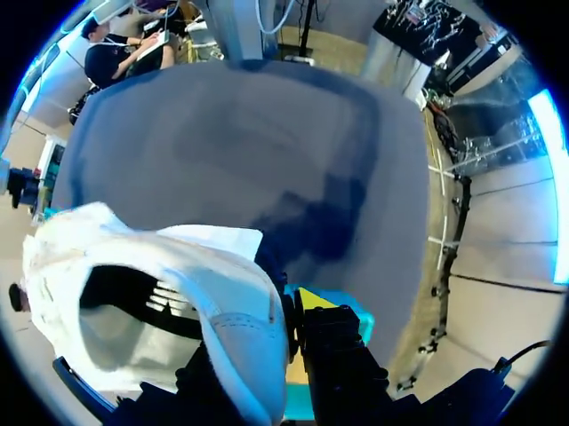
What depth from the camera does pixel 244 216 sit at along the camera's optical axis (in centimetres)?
41.1

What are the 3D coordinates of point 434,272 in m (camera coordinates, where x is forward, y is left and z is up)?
(1.178, -1.300, -0.474)

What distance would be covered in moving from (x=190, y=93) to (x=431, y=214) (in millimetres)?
1754

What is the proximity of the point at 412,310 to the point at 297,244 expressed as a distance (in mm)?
402

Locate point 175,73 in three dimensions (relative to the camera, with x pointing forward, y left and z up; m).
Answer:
(0.446, 0.391, 0.524)

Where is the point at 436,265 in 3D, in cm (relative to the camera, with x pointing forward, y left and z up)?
(118.2, -133.1, -42.3)

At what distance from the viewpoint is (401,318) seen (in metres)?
0.397

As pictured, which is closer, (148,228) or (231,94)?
(148,228)

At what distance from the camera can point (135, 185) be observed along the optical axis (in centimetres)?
41.2

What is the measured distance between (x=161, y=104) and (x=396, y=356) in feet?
7.448

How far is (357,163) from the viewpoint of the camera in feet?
1.415

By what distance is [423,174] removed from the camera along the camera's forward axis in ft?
1.439

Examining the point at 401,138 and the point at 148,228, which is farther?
the point at 401,138

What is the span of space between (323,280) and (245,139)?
0.382 m

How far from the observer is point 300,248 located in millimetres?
408

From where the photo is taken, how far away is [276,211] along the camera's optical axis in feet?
1.359

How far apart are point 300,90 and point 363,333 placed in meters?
0.598

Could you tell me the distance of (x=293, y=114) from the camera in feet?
1.433

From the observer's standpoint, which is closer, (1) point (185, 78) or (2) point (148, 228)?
(2) point (148, 228)

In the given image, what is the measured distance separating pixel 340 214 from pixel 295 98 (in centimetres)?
33.7

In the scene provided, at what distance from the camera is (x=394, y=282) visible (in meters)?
0.406
